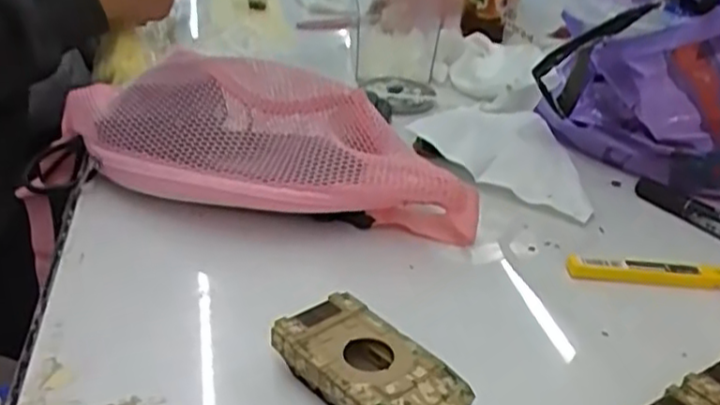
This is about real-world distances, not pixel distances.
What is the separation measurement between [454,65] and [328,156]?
34.2cm

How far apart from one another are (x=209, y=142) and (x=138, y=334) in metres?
0.159

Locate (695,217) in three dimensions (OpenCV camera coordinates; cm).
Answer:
(24.7, 1.1, 52.3)

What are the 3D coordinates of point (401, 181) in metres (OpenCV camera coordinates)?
(0.028, -0.014, 0.469)

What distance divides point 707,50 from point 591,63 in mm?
109

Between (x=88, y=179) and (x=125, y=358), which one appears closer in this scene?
(x=125, y=358)

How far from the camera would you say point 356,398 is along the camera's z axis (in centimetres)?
31.5

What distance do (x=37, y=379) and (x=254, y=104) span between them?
250 mm

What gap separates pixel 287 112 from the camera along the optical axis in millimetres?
504

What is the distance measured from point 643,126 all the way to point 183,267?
0.373 meters

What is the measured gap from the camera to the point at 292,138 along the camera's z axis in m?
0.494

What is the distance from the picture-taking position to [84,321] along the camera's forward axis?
384 millimetres

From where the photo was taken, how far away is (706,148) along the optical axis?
1.759 feet

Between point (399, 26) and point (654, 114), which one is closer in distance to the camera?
point (654, 114)

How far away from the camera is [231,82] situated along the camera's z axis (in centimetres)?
50.0

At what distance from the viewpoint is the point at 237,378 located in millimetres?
356

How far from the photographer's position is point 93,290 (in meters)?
0.411

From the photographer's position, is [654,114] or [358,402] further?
[654,114]

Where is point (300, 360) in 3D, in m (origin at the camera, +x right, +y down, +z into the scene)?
(-0.028, 0.075, 0.339)

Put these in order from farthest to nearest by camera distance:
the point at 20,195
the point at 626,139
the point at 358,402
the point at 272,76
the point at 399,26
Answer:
the point at 399,26 → the point at 20,195 → the point at 626,139 → the point at 272,76 → the point at 358,402

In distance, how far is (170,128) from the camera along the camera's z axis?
0.477m

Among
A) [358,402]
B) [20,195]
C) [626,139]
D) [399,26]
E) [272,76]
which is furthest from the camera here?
[399,26]

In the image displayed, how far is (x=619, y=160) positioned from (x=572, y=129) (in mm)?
53
